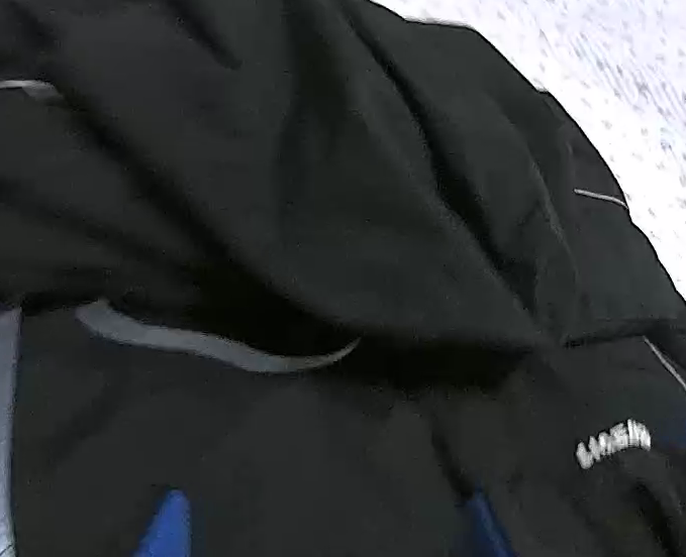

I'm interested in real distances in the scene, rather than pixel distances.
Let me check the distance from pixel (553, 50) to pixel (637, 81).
4.6 inches
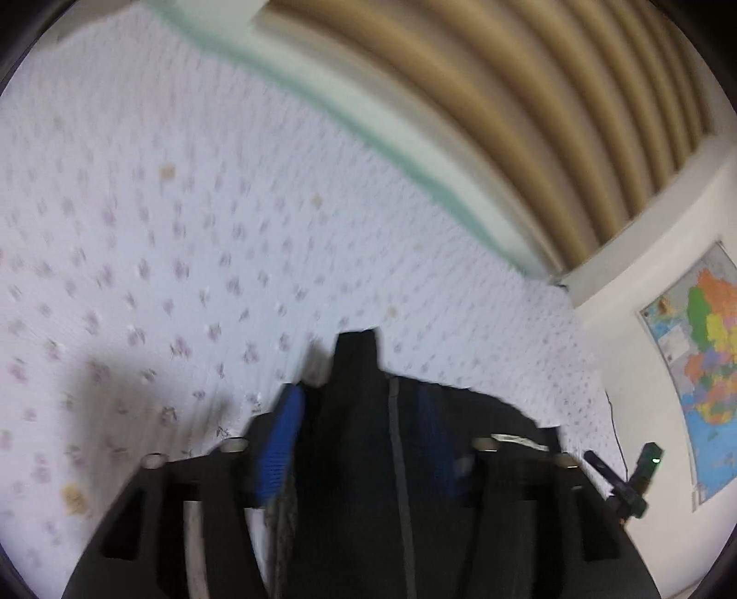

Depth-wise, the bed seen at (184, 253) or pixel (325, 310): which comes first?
the bed seen at (184, 253)
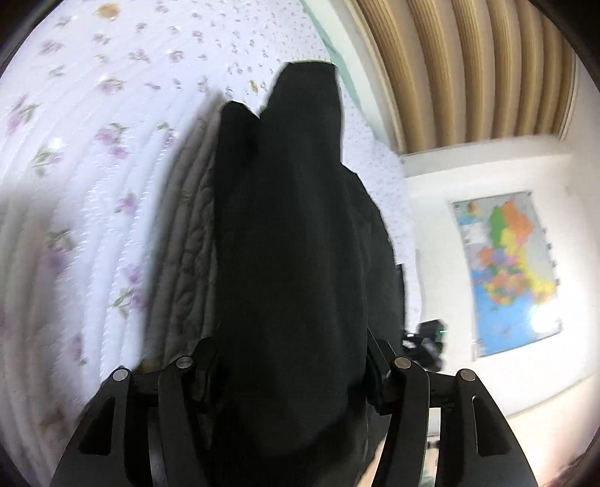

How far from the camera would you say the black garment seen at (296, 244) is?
3.4 inches
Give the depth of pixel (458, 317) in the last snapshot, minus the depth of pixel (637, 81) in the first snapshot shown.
7.9 inches
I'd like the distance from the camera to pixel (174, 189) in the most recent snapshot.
4.9 inches
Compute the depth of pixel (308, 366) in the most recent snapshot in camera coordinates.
2.9 inches
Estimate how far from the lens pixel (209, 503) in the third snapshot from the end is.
6.9 inches
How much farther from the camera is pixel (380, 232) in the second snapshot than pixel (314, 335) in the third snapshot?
15.0 inches
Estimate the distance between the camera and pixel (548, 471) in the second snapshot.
2.4 inches
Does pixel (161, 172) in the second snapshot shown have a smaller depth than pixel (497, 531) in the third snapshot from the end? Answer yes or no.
no
